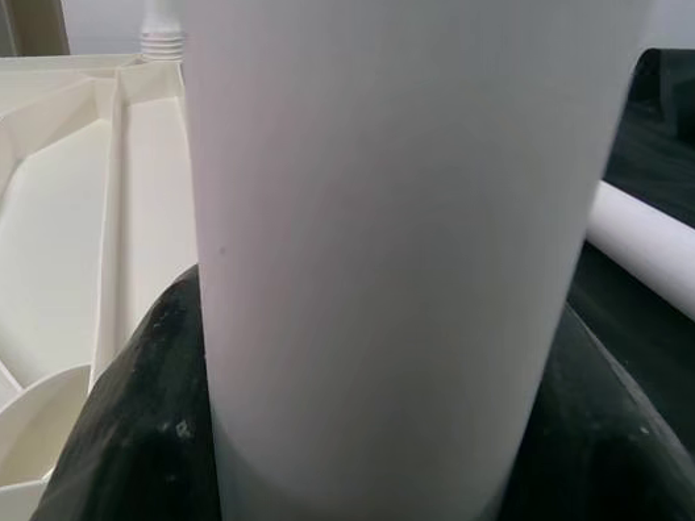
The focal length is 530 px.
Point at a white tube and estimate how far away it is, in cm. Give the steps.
Position in the image: (666, 254)
Opposite edges: (640, 279), (681, 223)
Apparent span = sqrt((681 - 640)^2 + (279 - 223)^2) = 69 px
Physical span: about 3.3 cm
Depth = focal length * physical span / apparent span = 530 * 3.3 / 69 = 25.3 cm
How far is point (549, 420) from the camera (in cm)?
5.7
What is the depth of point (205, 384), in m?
0.060
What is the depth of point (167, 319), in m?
0.067
